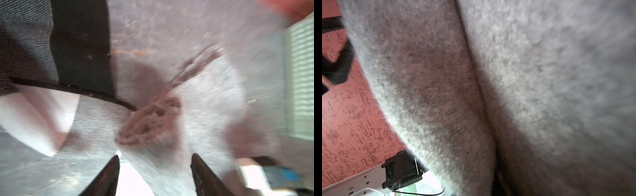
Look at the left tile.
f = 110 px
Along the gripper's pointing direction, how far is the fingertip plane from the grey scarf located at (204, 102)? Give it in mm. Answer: 144
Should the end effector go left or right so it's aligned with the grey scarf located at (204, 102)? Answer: right
